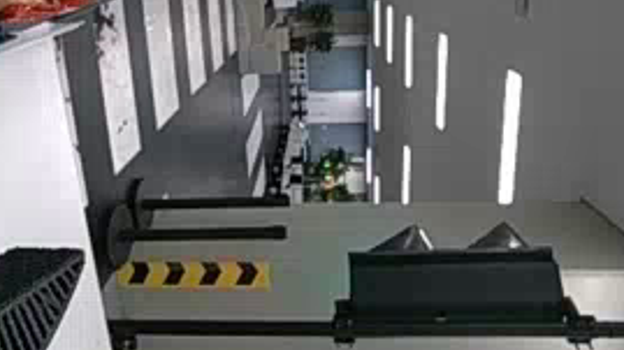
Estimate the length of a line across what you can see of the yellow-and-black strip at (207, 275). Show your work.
Physical size ≈ 78.2 cm
Edge pixels: (119, 275), (270, 275)
Size in pixels = 270 - 119 = 151 px
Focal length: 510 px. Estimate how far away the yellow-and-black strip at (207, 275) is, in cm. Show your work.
Distance from the camera = focal length × physical size / size in pixels = 510 × 78.2 / 151 = 264.1 cm
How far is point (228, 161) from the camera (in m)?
5.837
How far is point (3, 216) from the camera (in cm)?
52.2
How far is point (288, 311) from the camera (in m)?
2.601
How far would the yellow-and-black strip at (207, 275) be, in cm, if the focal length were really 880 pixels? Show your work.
Distance from the camera = focal length × physical size / size in pixels = 880 × 78.2 / 151 = 455.7 cm
